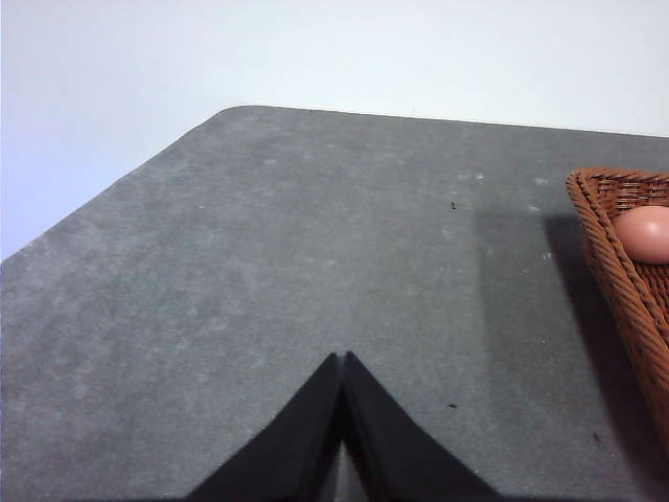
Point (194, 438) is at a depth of 24.7 centimetres.
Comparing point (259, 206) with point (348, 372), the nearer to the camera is point (348, 372).
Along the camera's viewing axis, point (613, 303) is 30.0 centimetres out.
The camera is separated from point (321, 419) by 8.8 centimetres.
